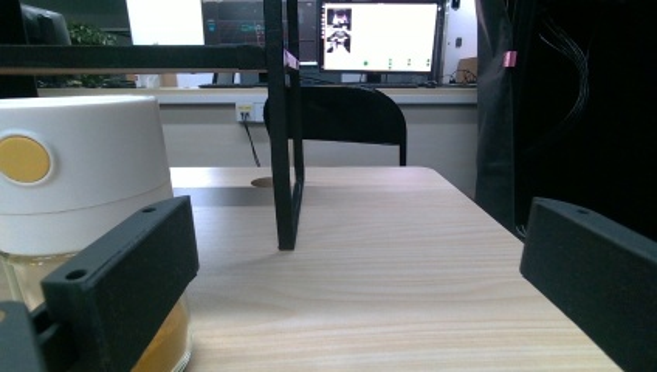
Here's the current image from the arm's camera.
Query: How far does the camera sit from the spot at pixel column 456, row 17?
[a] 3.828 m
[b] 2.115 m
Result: [a] 3.828 m
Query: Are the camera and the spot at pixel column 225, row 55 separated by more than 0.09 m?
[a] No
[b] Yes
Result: [b] Yes
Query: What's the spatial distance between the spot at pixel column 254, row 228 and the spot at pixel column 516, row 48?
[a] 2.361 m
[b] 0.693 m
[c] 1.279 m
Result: [c] 1.279 m
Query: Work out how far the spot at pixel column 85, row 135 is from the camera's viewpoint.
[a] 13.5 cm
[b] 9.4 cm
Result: [b] 9.4 cm
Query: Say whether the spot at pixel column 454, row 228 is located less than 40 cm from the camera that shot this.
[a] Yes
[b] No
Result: [a] Yes
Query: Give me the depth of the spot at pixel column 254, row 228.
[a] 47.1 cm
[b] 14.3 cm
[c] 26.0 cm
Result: [c] 26.0 cm
